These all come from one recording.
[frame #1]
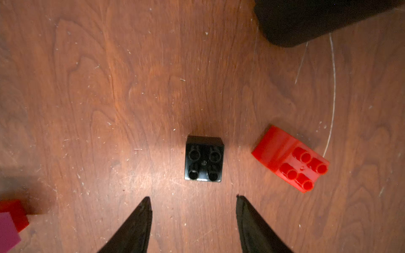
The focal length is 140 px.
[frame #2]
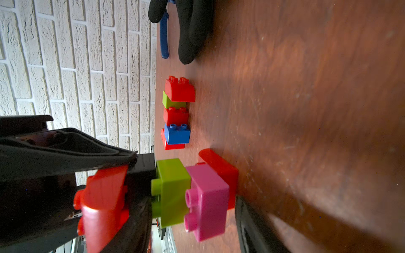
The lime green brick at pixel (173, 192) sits 92 mm from the camera.
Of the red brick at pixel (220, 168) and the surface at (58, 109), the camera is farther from the surface at (58, 109).
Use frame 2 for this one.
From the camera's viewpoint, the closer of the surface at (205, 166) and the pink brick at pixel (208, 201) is the pink brick at pixel (208, 201).
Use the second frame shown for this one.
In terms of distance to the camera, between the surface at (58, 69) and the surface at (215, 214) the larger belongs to the surface at (58, 69).
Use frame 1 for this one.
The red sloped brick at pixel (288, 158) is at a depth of 119 mm.
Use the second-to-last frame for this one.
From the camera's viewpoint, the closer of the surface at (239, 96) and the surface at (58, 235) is the surface at (239, 96).
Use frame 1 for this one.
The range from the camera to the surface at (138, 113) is 133 mm.
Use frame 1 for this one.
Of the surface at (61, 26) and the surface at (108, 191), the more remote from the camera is the surface at (108, 191).
